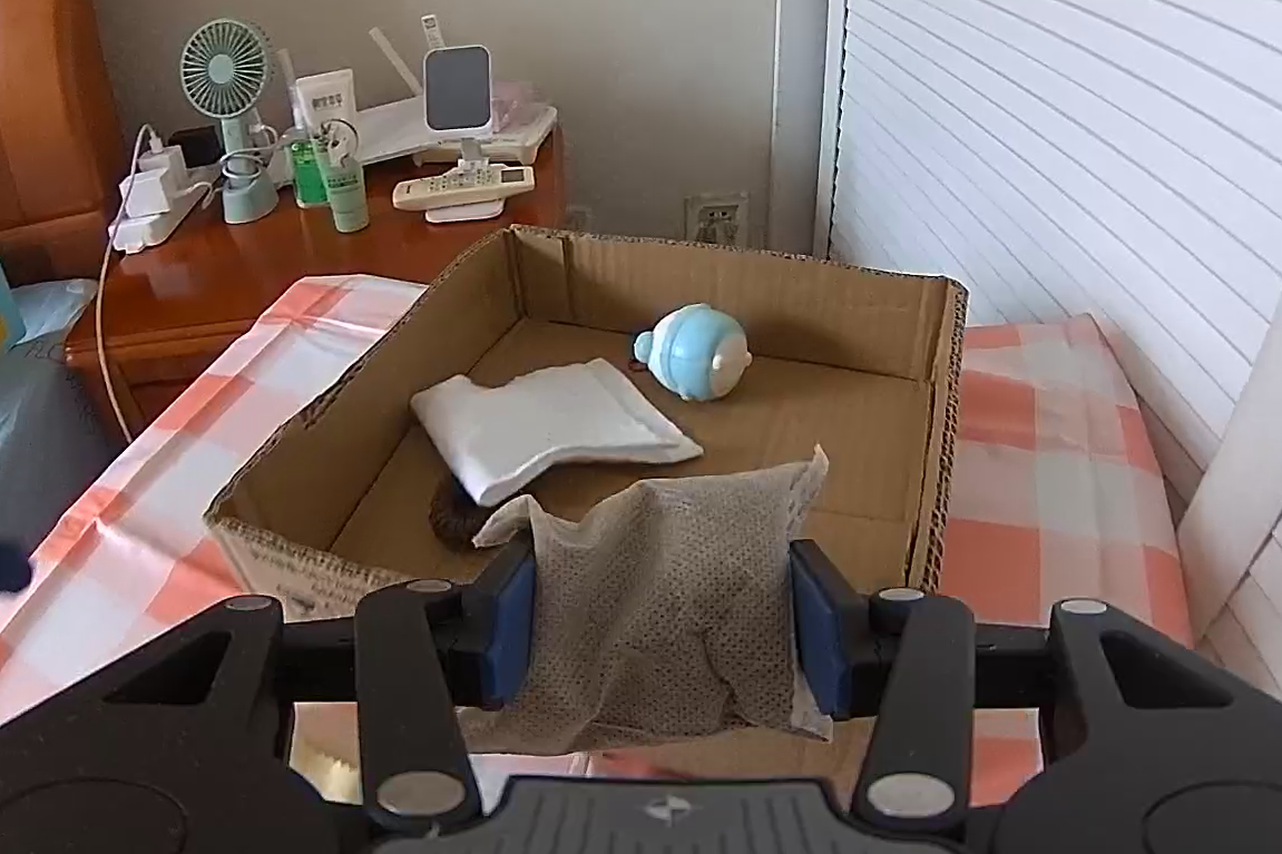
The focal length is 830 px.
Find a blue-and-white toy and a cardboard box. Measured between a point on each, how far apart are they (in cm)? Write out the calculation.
Blue-and-white toy: pixel (698, 354), depth ≈ 38.3 cm
Cardboard box: pixel (321, 520), depth ≈ 32.6 cm
Difference across the image ≈ 17.6 cm
Depth difference = 38.3 − 32.6 = 5.7 cm
Total distance = √(difference across the image² + depth difference²) = √(17.6² + 5.7²) = 18.5 cm
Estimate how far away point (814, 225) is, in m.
1.073
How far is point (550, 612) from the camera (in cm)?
12.8
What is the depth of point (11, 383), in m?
0.584
